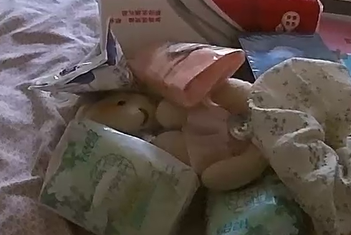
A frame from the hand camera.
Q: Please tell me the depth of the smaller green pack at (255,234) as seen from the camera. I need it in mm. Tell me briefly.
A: Close to 179 mm.
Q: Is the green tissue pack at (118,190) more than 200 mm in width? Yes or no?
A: No
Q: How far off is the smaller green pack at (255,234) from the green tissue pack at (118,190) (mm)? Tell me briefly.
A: They're about 75 mm apart.
